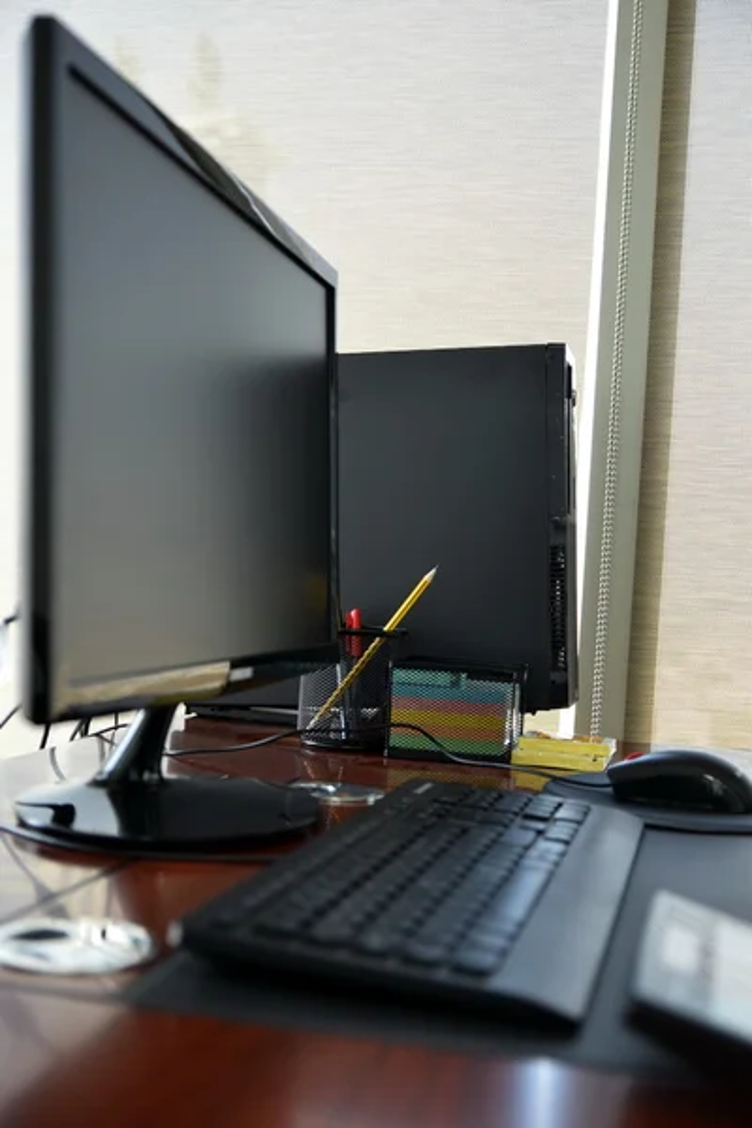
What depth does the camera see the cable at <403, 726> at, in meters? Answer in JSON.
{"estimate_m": 1.474}
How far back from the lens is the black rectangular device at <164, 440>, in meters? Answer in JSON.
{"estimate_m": 1.092}
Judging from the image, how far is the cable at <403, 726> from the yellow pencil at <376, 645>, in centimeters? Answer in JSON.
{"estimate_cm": 7.1}
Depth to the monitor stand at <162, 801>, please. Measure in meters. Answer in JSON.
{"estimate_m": 1.135}
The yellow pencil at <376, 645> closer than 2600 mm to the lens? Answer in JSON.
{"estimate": true}
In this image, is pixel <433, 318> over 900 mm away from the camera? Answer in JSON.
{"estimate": true}
